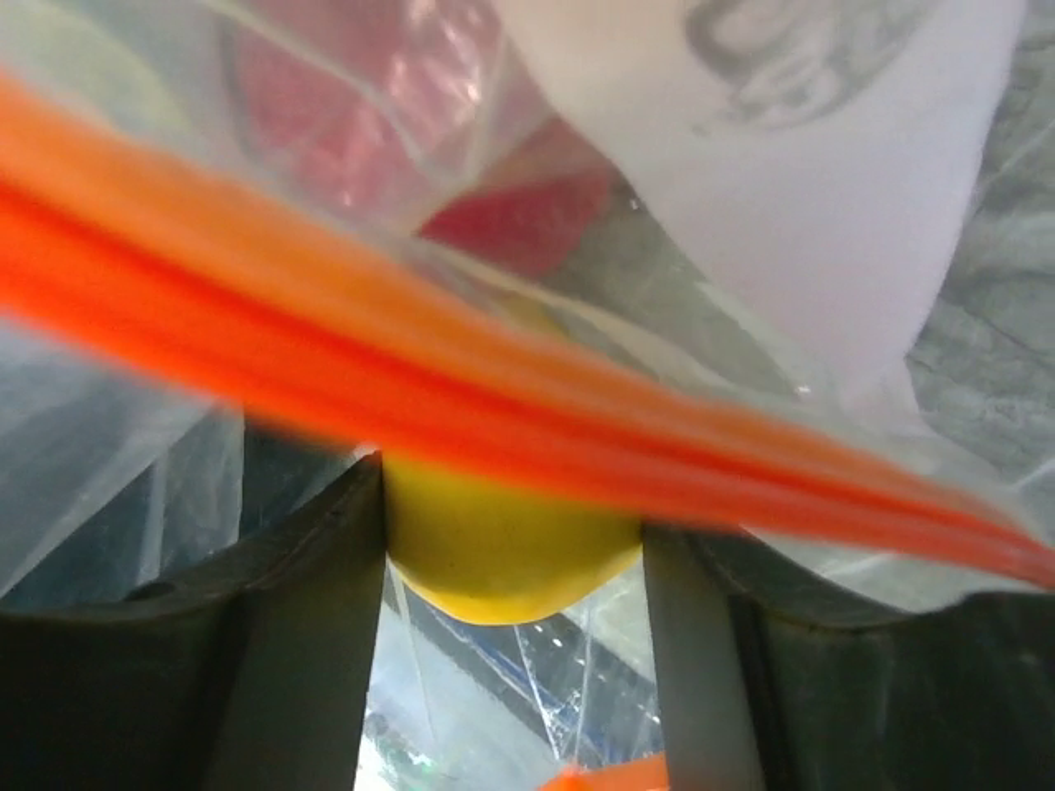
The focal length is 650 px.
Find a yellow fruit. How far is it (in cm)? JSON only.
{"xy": [497, 552], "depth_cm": 12.5}
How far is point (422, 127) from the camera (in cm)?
14.2
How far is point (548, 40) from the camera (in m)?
0.117
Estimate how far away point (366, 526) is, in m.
0.117
